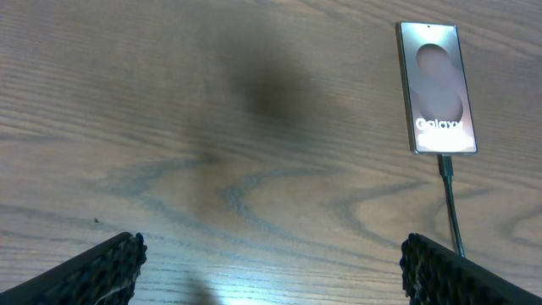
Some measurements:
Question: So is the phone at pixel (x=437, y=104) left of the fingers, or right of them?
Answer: right

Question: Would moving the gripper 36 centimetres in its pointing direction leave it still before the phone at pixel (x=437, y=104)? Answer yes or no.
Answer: no

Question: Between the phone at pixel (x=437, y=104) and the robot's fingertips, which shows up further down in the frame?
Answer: the robot's fingertips

